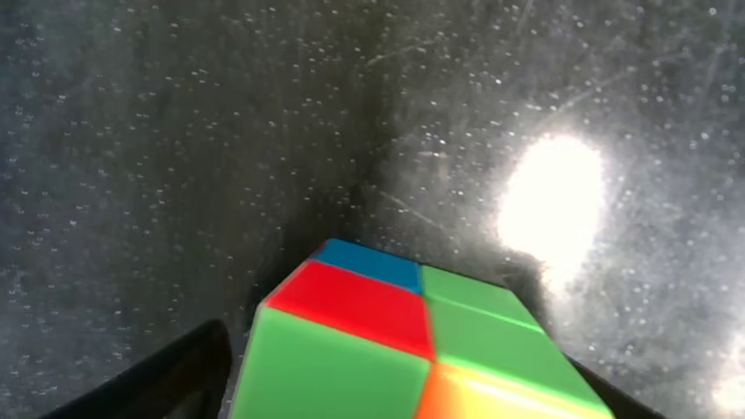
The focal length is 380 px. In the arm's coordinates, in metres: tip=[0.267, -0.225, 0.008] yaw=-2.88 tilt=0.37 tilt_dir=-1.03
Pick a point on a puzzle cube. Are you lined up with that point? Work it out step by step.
Puzzle cube: at (397, 349)
Spot straight below the gripper: (374, 319)
Gap right in the image ≈ 0.008 m
Gap up in the image ≈ 0.015 m, ignoring height (the point only appears below the landing spot because of the viewpoint)
Image right, in the arm's axes = (cos(yaw), sin(yaw)) = (cos(-2.88), sin(-2.88)) = (-0.966, -0.259)
Image up, in the arm's axes = (-sin(yaw), cos(yaw)) = (0.259, -0.966)
Move = gap right × image right + gap up × image up = 0.008 × (-0.966, -0.259) + 0.015 × (0.259, -0.966) = (-0.004, -0.017) m
New position = tip + move = (0.267, -0.225) + (-0.004, -0.017) = (0.263, -0.242) m
Distance to move = √((-0.004)² + (-0.017)²) = 0.017 m
Lined up (within 0.02 m)? 0.017 < 0.02, so yes
